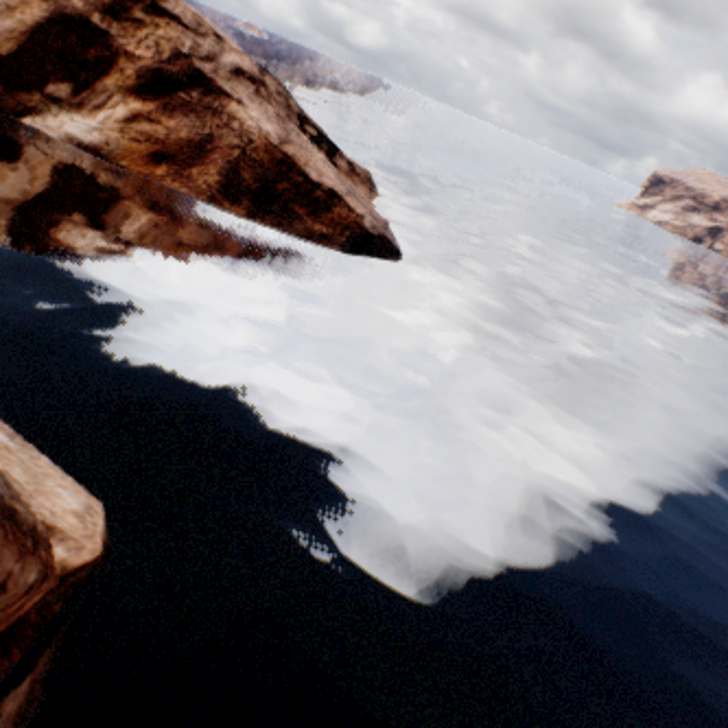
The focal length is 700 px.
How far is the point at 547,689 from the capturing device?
15022mm

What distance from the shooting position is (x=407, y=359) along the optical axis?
88.7 ft

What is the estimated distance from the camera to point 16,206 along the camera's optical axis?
24.3m

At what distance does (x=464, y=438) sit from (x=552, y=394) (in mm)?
8543

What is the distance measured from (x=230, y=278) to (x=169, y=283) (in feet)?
10.4

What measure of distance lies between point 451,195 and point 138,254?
5110 centimetres

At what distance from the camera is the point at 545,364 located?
33702 mm

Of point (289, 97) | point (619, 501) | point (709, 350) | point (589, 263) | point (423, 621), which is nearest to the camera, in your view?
point (423, 621)

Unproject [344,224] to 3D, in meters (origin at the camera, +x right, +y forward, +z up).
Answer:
(-1.05, 36.23, 7.49)

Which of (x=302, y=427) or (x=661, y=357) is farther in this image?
(x=661, y=357)

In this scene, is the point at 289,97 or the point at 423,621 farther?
the point at 289,97

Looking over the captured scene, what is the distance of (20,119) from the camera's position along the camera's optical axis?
33.8 metres

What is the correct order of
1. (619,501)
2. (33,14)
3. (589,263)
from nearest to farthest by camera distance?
(619,501) → (33,14) → (589,263)

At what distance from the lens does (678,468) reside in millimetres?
28822

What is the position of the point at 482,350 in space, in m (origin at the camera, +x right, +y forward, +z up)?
(5.19, 31.53, 0.74)

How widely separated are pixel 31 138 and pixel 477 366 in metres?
23.5

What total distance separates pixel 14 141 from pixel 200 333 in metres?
16.8

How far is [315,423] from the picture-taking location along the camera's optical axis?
65.8 ft

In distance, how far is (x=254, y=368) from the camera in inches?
835

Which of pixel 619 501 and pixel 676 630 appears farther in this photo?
pixel 619 501

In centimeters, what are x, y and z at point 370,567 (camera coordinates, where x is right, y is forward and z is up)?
(11, 1583, -427)

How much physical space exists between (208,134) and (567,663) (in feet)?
94.4

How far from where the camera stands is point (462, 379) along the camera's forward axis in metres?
27.6
